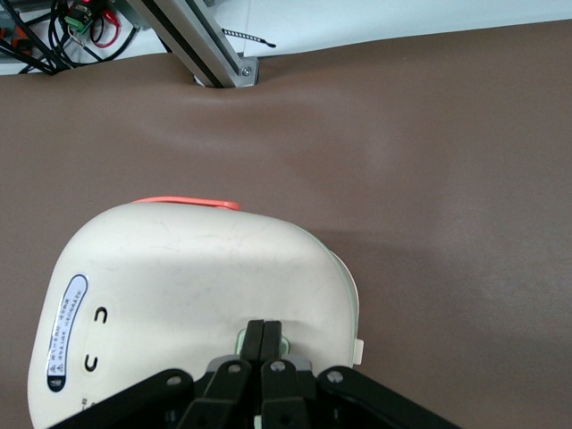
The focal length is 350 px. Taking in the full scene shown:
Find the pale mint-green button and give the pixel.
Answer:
(239, 342)

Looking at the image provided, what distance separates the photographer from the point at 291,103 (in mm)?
389

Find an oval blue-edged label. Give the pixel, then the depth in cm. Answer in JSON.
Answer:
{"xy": [65, 333], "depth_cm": 18.1}

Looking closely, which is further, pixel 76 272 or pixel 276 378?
pixel 76 272

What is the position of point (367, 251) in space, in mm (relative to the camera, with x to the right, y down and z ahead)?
(77, 36, 343)

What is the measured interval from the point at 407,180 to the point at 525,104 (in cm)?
13.3

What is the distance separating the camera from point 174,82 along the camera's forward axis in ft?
1.397

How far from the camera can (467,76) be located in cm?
34.8

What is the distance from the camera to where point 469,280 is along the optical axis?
31.5 cm

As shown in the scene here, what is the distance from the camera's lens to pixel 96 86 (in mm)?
464

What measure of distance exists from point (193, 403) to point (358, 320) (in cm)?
27.0

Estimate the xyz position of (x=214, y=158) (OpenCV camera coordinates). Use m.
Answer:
(-0.088, -0.066, 0.402)

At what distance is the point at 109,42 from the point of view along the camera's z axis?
0.487 m

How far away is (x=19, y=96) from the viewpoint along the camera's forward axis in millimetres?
502

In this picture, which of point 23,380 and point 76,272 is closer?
point 76,272

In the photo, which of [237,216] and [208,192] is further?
[208,192]

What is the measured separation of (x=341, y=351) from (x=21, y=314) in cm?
46.2

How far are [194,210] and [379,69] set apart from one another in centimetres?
28.0

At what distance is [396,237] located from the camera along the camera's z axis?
33.8cm
